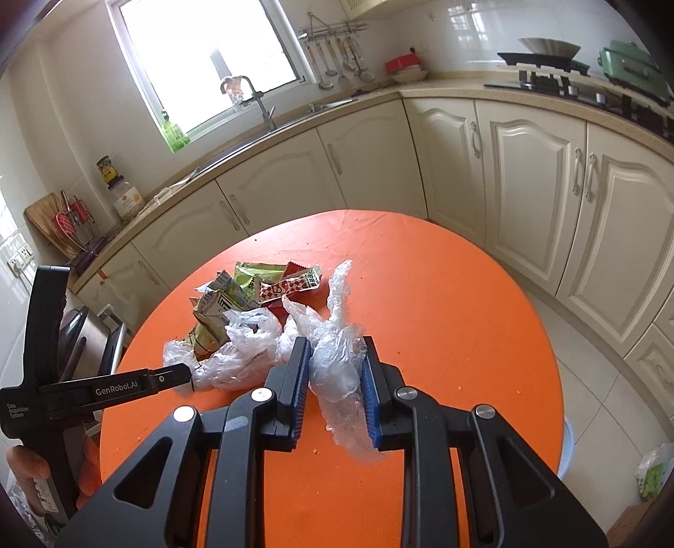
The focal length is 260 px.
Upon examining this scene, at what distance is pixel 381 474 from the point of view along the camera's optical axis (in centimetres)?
12.1

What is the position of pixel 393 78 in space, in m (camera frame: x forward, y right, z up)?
(1.155, 0.358, 1.160)

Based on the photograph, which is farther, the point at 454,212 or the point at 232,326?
the point at 454,212

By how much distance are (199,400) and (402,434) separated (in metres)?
0.22

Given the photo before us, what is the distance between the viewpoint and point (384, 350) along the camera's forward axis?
0.18m

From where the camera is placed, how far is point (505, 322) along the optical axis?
15.9 centimetres

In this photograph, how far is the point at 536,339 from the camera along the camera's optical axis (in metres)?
0.14

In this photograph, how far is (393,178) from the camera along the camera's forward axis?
103.5 centimetres

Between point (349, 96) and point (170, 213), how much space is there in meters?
1.10

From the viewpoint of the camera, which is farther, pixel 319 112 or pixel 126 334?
pixel 319 112

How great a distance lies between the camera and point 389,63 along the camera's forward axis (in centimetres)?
110.2

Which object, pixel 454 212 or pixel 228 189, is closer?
pixel 228 189

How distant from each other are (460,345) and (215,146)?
1376 millimetres

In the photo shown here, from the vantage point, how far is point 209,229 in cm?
88.2

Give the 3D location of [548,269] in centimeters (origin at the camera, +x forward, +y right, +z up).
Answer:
(64.9, 72.9, 2.5)

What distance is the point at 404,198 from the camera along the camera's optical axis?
111.1 cm

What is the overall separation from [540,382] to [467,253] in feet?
0.45

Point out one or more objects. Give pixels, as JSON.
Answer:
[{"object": "stove", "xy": [565, 82]}]
